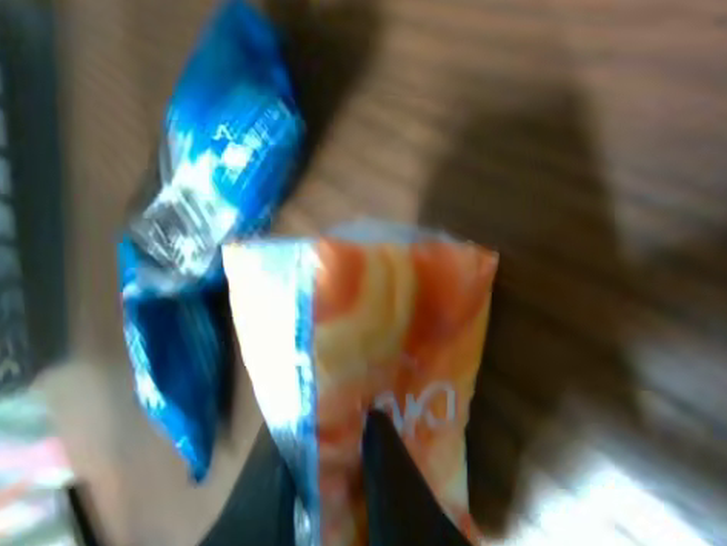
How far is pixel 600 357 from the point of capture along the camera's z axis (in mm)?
90

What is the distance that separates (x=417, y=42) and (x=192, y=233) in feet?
0.26

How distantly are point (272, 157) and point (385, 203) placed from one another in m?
0.03

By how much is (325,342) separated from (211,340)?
12.5cm

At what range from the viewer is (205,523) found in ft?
0.82

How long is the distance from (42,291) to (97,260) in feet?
0.35

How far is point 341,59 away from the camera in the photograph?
12.6 cm

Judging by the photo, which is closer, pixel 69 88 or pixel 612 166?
pixel 612 166

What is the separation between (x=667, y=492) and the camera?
8.5 centimetres

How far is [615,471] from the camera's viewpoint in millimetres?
91

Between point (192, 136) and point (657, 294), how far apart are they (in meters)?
0.11

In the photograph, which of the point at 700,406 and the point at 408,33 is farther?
the point at 408,33

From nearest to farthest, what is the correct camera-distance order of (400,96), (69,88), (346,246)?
(346,246)
(400,96)
(69,88)

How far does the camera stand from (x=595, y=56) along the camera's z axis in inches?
3.28

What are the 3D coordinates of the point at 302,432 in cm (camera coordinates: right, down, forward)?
(-0.9, 2.4, 7.5)

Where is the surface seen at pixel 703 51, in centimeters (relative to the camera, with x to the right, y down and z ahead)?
(4.7, -3.1, 7.3)

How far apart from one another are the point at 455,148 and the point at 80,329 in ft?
1.36

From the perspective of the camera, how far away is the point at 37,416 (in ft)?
2.82

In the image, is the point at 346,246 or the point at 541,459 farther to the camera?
the point at 541,459

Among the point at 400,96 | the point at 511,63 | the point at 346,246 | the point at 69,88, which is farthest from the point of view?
the point at 69,88

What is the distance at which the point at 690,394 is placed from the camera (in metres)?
0.08

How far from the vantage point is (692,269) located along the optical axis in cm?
7.8

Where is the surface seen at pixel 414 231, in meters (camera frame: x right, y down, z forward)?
(0.011, -0.009, 0.115)
